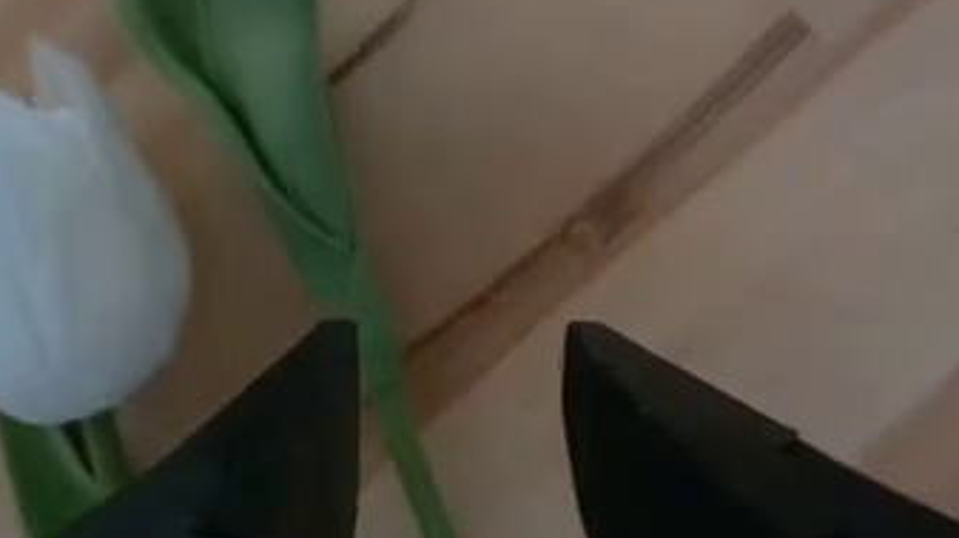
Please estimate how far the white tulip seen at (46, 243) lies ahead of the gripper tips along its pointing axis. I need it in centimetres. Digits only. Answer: 1.2
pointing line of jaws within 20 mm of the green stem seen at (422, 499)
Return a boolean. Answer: false
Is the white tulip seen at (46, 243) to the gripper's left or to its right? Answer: left
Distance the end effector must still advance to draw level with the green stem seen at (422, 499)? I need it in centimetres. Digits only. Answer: 1.5
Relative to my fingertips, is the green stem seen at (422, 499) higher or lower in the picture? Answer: lower
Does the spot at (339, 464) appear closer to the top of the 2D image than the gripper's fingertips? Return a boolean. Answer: false
